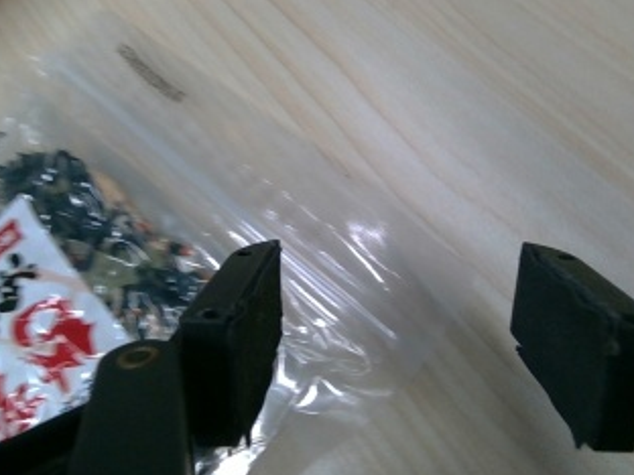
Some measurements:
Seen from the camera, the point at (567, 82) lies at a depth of 0.14 m.
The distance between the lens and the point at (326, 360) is 0.14 m.
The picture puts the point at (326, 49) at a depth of 0.16 m.
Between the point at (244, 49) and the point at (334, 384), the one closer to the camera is the point at (334, 384).
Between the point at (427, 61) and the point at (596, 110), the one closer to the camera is the point at (596, 110).
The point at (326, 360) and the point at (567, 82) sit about 0.12 m from each other.
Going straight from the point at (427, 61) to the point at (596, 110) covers 0.06 m.
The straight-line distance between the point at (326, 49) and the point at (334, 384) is 0.12 m.
